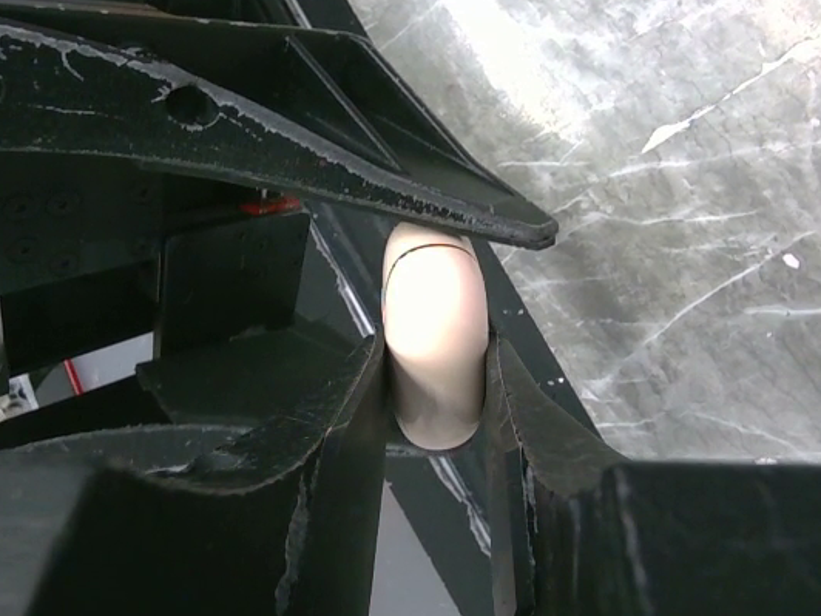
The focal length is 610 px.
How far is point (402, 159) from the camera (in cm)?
14.1
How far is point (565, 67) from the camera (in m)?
0.33
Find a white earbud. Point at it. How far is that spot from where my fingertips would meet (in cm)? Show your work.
Where the fingertips would meet: at (436, 351), depth ≈ 14.9 cm
White earbud: at (435, 306), depth ≈ 12.6 cm
Ahead = object depth − fingertip depth = 12.6 − 14.9 = -2.3 cm
Right of the fingertips ≈ 0.1 cm
Down from the fingertips ≈ -1.2 cm
Distance = √(ahead² + right² + down²) = √((-2.3)² + 0.1² + (-1.2)²) = 2.6 cm
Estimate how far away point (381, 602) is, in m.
0.44
